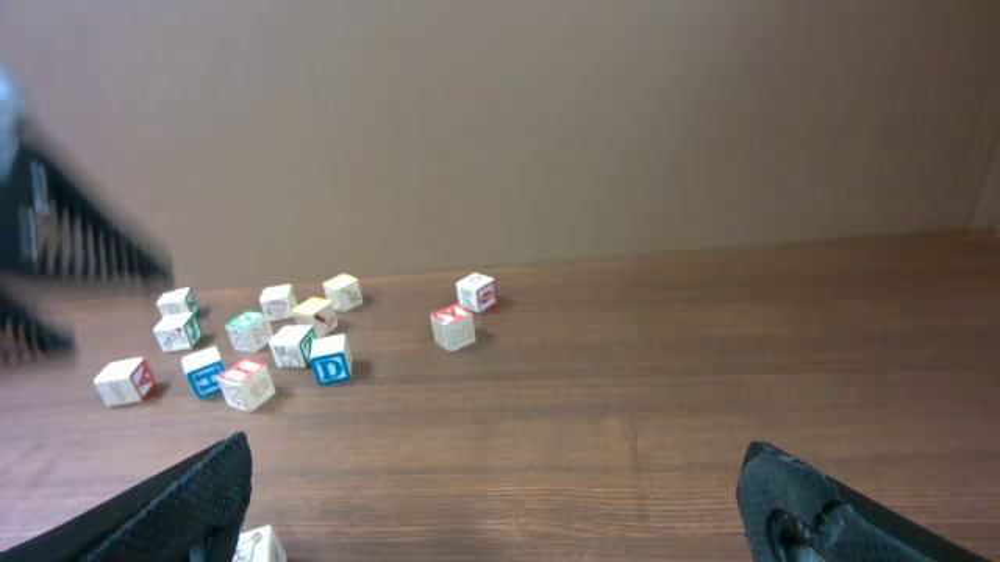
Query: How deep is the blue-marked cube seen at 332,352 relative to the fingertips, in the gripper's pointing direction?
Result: Roughly 29.8 cm.
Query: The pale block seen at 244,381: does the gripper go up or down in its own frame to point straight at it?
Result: For pointing at the pale block seen at 244,381, the required vertical shift in the tool frame is down.
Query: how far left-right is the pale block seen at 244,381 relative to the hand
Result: Roughly 20.7 cm to the left for the pale block seen at 244,381.
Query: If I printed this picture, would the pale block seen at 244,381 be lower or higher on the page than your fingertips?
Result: In the picture, the pale block seen at 244,381 appears higher than the fingertips.
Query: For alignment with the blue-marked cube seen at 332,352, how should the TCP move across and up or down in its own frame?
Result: The alignment correction needed for the blue-marked cube seen at 332,352 in the gripper's frame is 14.3 cm to the left and 16.7 cm down.
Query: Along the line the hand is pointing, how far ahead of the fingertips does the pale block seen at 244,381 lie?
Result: The pale block seen at 244,381: 26.8 cm.
